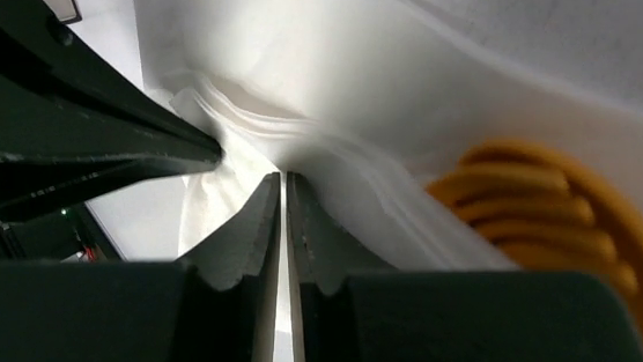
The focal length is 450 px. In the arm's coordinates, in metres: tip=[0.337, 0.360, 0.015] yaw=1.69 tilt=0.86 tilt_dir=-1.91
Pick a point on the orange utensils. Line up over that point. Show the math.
Orange utensils: at (534, 201)
Going straight down, the gripper lands at: (285, 174)
Offset right in the image ≈ 0.072 m
Offset up in the image ≈ 0.033 m (measured in the arm's xy plane; from this camera angle, the point appears below the landing spot)
Image right, in the arm's axes = (cos(yaw), sin(yaw)) = (cos(1.69), sin(1.69)) = (-0.119, 0.993)
Image up, in the arm's axes = (-sin(yaw), cos(yaw)) = (-0.993, -0.119)
Move = offset right * image right + offset up * image up = 0.072 * (-0.119, 0.993) + 0.033 * (-0.993, -0.119) = (-0.041, 0.068) m
New position = tip + move = (0.337, 0.360) + (-0.041, 0.068) = (0.296, 0.428) m
Distance to move = sqrt((-0.041)^2 + 0.068^2) = 0.079 m
Lined up before moving (within 0.02 m)? 0.079 >= 0.02, so no
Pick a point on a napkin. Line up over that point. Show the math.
Napkin: at (320, 45)
Going straight down, the gripper lands at: (285, 174)
Offset right in the image ≈ 0.009 m
Offset up in the image ≈ 0.046 m
Image right, in the arm's axes = (cos(yaw), sin(yaw)) = (cos(1.69), sin(1.69)) = (-0.119, 0.993)
Image up, in the arm's axes = (-sin(yaw), cos(yaw)) = (-0.993, -0.119)
Move = offset right * image right + offset up * image up = 0.009 * (-0.119, 0.993) + 0.046 * (-0.993, -0.119) = (-0.047, 0.003) m
New position = tip + move = (0.337, 0.360) + (-0.047, 0.003) = (0.290, 0.363) m
Distance to move = sqrt((-0.047)^2 + 0.003^2) = 0.047 m
Lined up before moving (within 0.02 m)? 0.047 >= 0.02, so no
